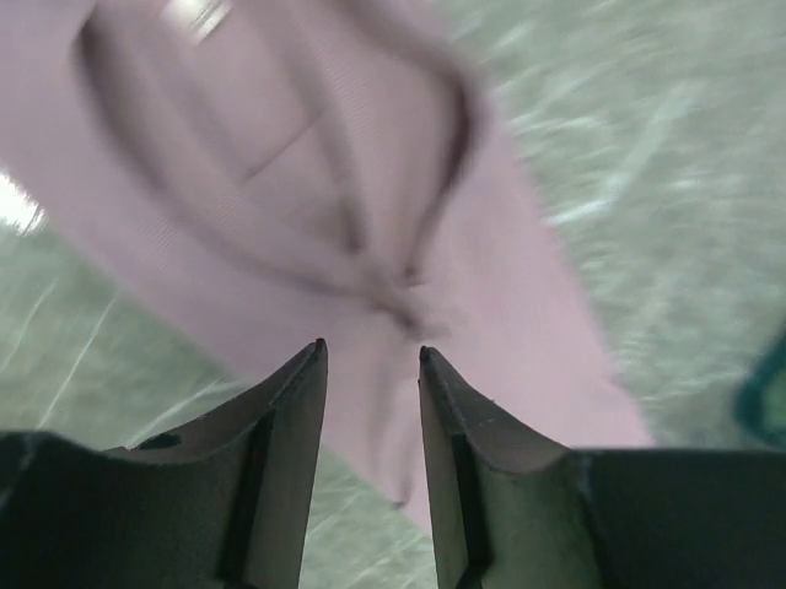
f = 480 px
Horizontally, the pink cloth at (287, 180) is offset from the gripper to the left.
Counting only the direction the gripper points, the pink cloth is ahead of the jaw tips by 94 mm.
